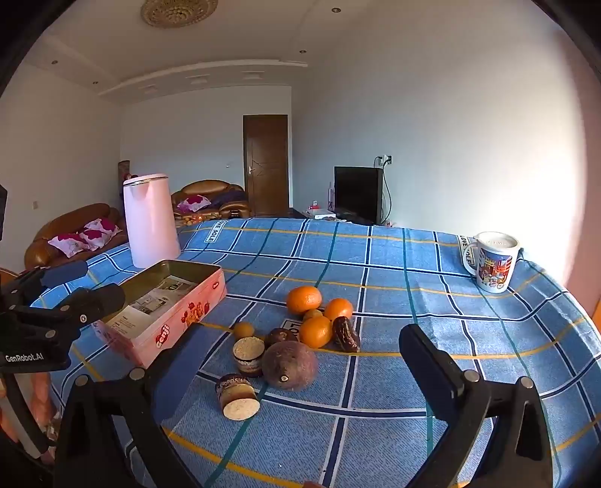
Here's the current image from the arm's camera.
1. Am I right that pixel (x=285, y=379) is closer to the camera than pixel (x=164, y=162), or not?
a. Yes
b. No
a.
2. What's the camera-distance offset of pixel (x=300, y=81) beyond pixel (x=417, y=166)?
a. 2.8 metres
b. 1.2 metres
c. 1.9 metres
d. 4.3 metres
c.
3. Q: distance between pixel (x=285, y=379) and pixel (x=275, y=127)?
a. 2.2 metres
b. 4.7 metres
b.
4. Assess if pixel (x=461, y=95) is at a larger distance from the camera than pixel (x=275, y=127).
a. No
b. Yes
a.
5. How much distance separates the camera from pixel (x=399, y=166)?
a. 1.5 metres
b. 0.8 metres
a.
